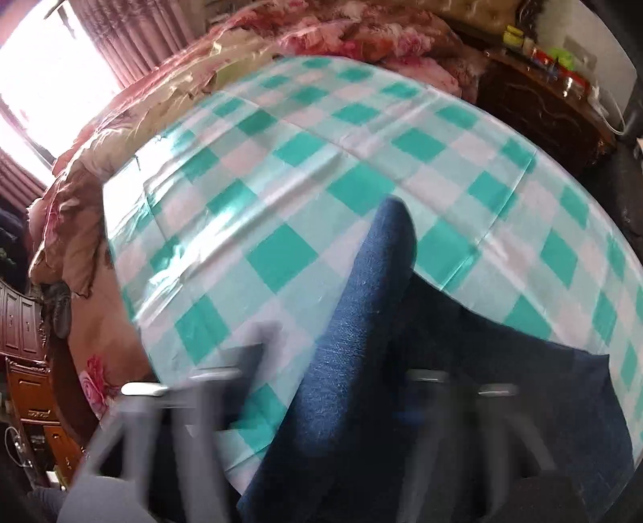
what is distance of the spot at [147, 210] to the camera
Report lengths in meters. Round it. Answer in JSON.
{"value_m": 0.31}
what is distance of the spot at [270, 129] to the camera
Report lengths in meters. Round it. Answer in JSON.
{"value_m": 0.33}
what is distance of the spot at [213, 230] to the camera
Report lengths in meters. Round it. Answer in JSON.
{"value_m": 0.27}
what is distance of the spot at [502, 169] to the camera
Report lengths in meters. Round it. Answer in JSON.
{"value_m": 0.24}
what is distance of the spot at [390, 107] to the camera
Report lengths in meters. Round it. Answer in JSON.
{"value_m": 0.32}
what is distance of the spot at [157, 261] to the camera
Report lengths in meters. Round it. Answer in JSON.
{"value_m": 0.27}
